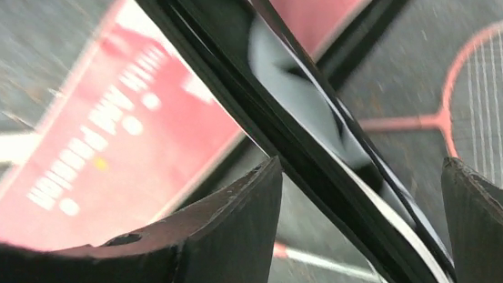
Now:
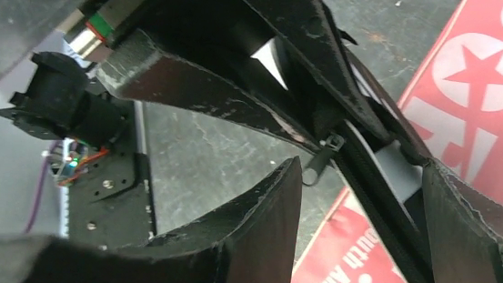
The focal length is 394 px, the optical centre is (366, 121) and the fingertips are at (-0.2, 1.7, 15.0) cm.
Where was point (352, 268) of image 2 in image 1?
[133, 90]
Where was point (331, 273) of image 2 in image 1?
[106, 95]
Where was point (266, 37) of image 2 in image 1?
out of view
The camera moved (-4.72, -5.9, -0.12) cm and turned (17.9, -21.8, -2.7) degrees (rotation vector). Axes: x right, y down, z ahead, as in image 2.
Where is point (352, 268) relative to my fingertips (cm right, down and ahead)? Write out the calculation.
Same point in image 1: (133, 90)
Lens distortion: small
Corrected for the turn = (133, 90) rotated by (-17.9, 21.8, 2.7) degrees = (302, 206)
Disparity in y = 206 − 268 = -62 px
Pixels from centre = 206 − 121 = 85 px
Depth = (focal length × move down − pixels from centre × move ahead) / disparity = (394 × (-5.9) − 85 × (-0.12)) / (-62) = (-2324.6 − (-10.2)) / (-62) = -2314.4 / (-62) = 37.3 cm
Right of the camera = (x − centre x) × depth / focal length = (352 − 366) × 37.3 / 394 = -1.3 cm
Down from the camera = (y − centre y) × depth / focal length = (268 − 121) × 37.3 / 394 = 13.9 cm
From the fingertips = (right, down, depth) − fingertips = (-1.3, 13.9, 37.3) − (-0.2, 1.7, 15.0) = (-1.1, 12.2, 22.3) cm
Would closing now pinch that exact spot? no
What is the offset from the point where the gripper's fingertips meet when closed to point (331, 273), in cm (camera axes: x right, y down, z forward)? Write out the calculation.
Same point in image 1: (106, 95)
Lens distortion: small
Corrected for the turn = (106, 95) rotated by (-17.9, 21.8, 2.7) degrees = (281, 208)
Disparity in y = 208 − 273 = -65 px
Pixels from centre = 208 − 121 = 87 px
Depth = (focal length × move down − pixels from centre × move ahead) / disparity = (394 × (-5.9) − 87 × (-0.12)) / (-65) = (-2324.6 − (-10.44)) / (-65) = -2314.16 / (-65) = 35.6 cm
Right of the camera = (x − centre x) × depth / focal length = (331 − 366) × 35.6 / 394 = -3.2 cm
Down from the camera = (y − centre y) × depth / focal length = (273 − 121) × 35.6 / 394 = 13.7 cm
From the fingertips = (right, down, depth) − fingertips = (-3.2, 13.7, 35.6) − (-0.2, 1.7, 15.0) = (-3.0, 12.0, 20.6) cm
Would closing now pinch that exact spot? no
